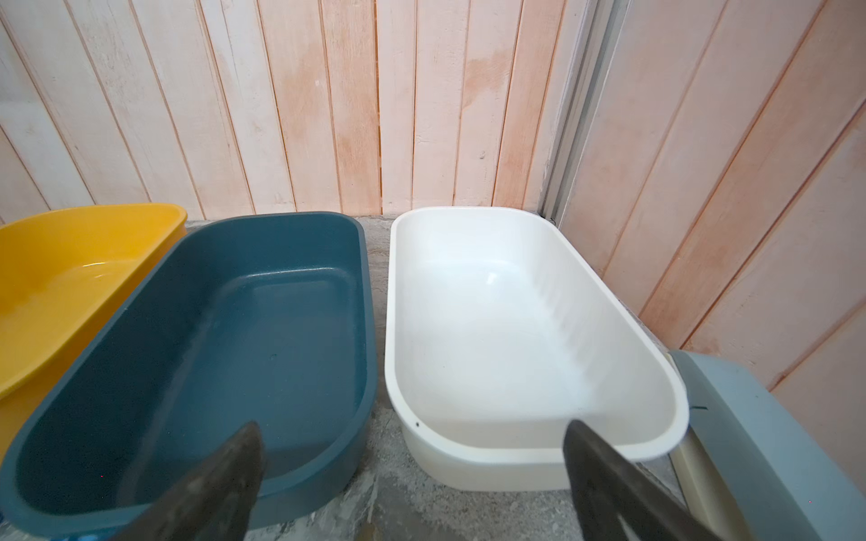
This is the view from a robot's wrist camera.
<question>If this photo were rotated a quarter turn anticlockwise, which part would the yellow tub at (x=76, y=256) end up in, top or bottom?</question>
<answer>bottom</answer>
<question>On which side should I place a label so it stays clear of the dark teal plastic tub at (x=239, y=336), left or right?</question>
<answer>right</answer>
